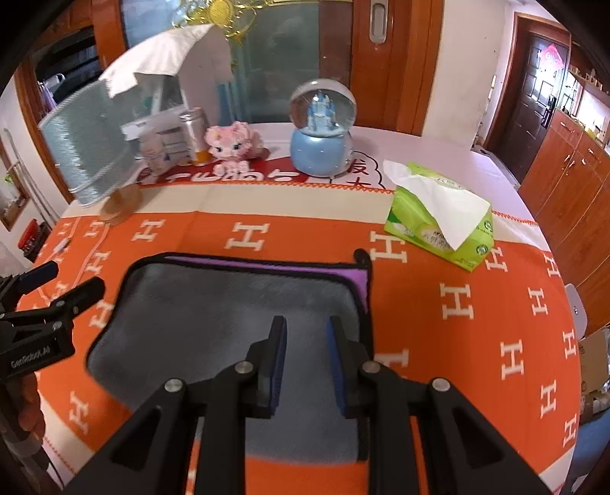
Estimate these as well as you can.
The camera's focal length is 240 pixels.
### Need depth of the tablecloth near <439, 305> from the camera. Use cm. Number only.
22.5

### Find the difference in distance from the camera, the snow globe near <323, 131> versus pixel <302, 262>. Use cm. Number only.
5.0

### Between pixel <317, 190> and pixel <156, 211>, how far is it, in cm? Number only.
26.7

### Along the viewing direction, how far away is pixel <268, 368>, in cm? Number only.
7.5

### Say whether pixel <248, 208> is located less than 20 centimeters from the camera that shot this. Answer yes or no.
No

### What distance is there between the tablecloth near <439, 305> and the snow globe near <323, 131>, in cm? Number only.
27.8

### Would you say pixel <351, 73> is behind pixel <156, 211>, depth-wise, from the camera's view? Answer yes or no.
Yes

